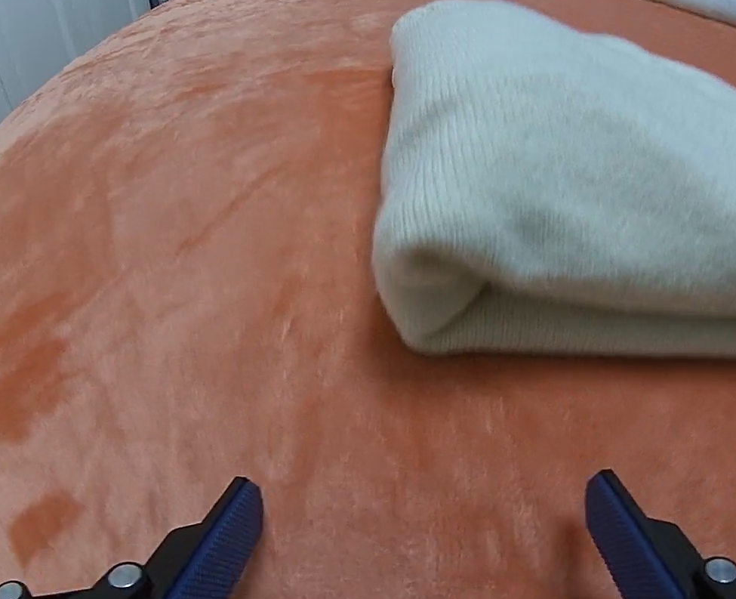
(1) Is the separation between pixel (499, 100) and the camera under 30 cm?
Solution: Yes
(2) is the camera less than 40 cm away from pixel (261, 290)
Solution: Yes
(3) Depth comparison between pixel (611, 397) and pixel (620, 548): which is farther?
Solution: Farther: pixel (611, 397)
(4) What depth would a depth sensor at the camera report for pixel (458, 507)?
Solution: It's 12.3 cm away.
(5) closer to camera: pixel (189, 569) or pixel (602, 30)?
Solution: Pixel (189, 569) is nearer the lens.
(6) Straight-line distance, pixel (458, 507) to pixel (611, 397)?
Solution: 6.8 cm
